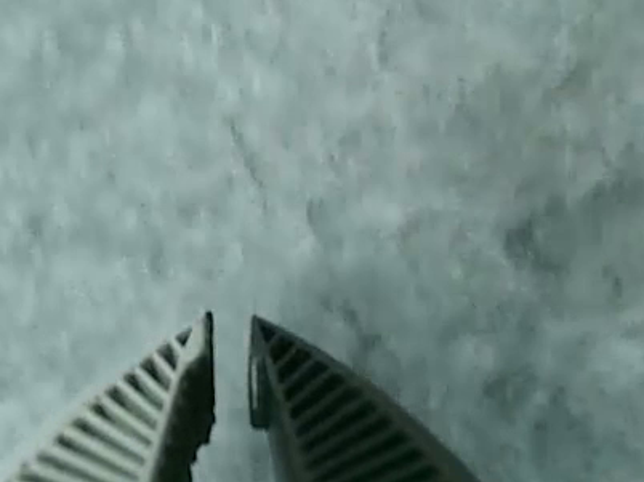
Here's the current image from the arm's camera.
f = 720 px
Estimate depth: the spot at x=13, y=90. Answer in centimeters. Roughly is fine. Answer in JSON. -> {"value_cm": 17}
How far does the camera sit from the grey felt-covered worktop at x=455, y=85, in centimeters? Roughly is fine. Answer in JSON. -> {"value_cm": 16}
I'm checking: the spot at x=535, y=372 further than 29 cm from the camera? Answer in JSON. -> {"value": false}
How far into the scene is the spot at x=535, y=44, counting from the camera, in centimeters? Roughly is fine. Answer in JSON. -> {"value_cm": 16}
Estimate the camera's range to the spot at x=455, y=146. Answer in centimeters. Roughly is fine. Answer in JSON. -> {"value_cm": 16}
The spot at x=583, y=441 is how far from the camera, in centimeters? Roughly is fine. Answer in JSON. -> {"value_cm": 15}
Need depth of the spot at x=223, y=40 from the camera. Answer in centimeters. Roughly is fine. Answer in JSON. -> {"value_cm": 17}
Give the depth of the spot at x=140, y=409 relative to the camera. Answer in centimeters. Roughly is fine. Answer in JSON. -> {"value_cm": 10}
